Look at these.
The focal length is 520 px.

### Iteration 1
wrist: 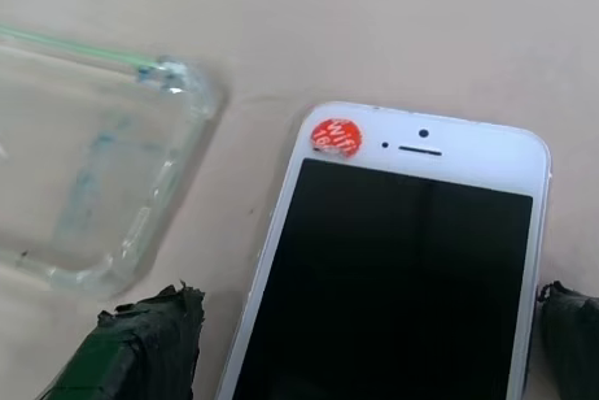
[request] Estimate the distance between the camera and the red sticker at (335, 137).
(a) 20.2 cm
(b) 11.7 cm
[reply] b

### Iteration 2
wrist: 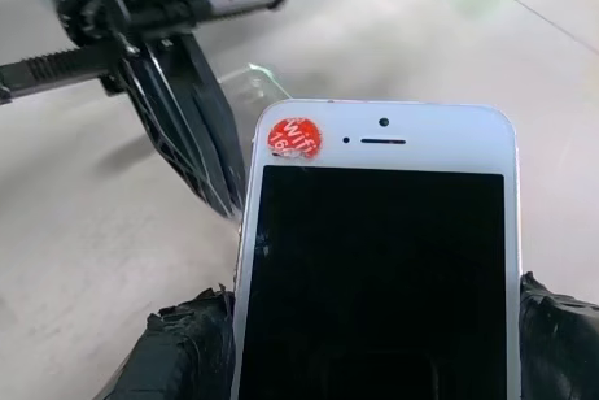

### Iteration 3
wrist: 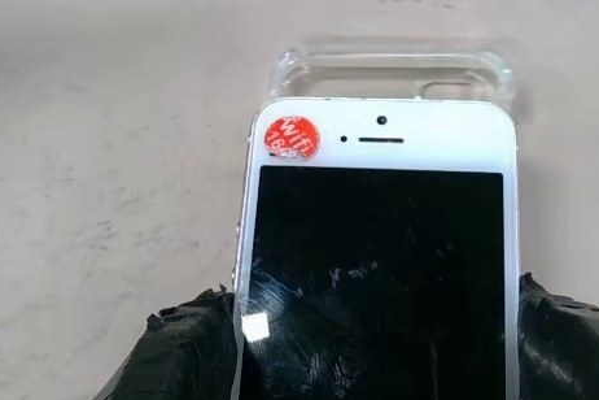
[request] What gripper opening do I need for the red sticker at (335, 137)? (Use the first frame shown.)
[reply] 1.1 cm
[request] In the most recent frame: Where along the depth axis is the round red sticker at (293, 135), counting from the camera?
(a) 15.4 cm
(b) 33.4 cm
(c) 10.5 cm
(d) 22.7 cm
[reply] c
